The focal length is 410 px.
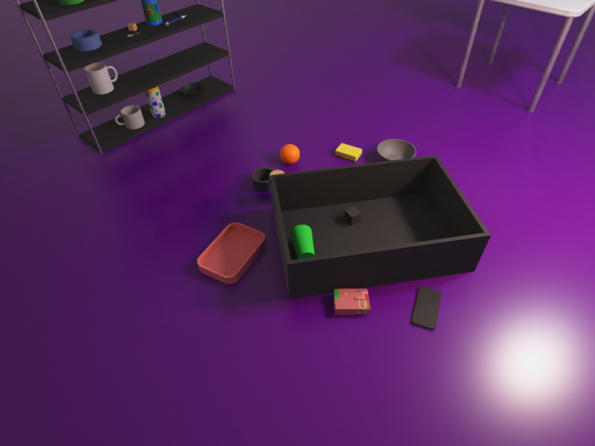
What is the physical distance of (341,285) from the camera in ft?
4.107

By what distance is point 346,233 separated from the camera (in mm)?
1444

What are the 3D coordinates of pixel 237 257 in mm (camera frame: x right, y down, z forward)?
(-200, 116, 1376)

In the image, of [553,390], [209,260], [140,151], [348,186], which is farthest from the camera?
[140,151]

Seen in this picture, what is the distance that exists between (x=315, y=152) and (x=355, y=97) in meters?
0.528

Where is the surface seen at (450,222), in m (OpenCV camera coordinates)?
(0.524, -0.001, 1.409)

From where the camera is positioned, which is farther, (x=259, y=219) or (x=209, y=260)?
(x=259, y=219)

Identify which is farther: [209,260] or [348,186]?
[348,186]

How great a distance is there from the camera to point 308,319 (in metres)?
1.208

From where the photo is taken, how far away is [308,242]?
1.328 meters

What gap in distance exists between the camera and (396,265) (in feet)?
4.021

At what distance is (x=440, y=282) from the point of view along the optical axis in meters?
1.291

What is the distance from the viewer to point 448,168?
5.549 ft

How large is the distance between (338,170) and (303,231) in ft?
0.845

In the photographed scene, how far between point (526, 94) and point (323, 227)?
1.413 meters

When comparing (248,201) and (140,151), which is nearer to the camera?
(248,201)

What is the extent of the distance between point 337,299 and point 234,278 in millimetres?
328

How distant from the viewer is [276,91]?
218.4cm

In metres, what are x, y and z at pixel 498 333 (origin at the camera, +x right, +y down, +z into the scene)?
(0.568, 0.312, 1.163)

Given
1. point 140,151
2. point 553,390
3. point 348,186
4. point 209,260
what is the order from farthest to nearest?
point 140,151
point 348,186
point 209,260
point 553,390

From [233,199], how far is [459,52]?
1.772 metres

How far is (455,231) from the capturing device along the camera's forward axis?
1.381 meters

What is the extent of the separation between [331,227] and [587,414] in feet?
2.857
